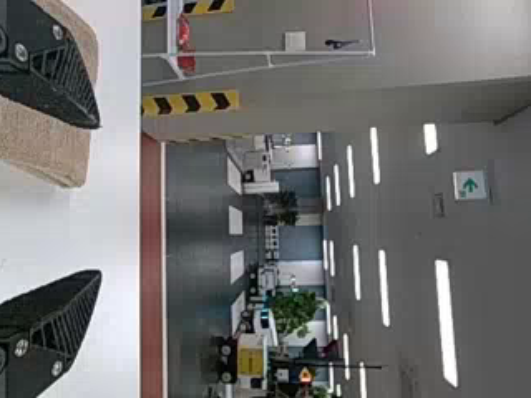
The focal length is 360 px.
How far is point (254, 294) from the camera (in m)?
9.337
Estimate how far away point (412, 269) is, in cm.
477.8
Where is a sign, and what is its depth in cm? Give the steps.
Location: (470, 179)
Endpoints: (470, 171), (470, 199)
Apparent size = 199 - 171 = 28 px
Real size ~ 22.5 cm
Depth = focal length * real size / apparent size = 360 * 22.5 / 28 = 289.3 cm
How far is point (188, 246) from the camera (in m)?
4.045
